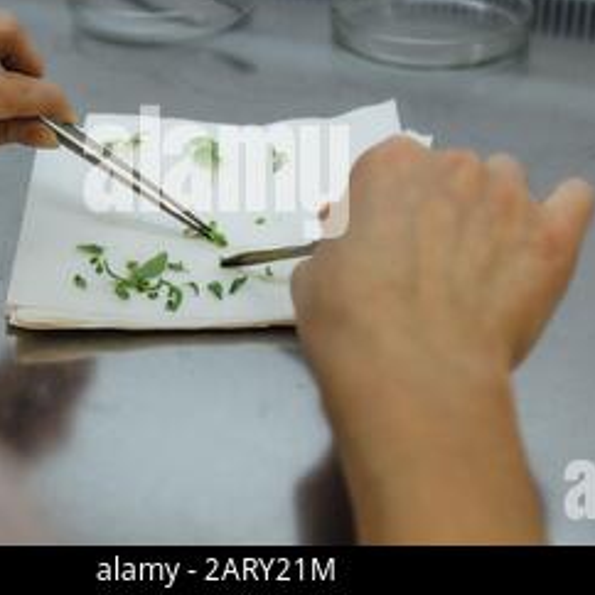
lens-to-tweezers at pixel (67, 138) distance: 80.1 centimeters
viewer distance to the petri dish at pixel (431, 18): 97.3 centimeters
